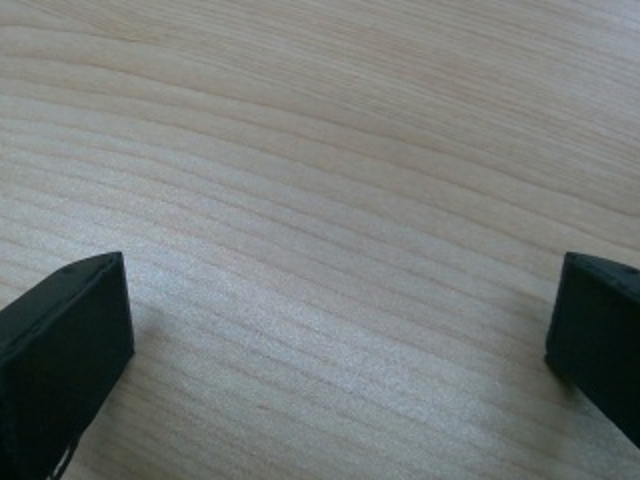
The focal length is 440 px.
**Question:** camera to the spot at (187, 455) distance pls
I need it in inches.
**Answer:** The depth is 3.4 inches.

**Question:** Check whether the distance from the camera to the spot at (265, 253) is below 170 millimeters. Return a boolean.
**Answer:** True

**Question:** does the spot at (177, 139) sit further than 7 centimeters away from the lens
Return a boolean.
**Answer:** True

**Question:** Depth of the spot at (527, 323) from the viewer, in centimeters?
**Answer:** 10.1 centimeters or so.

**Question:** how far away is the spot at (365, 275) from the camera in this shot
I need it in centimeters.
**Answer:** I'd say 10.5 centimeters.

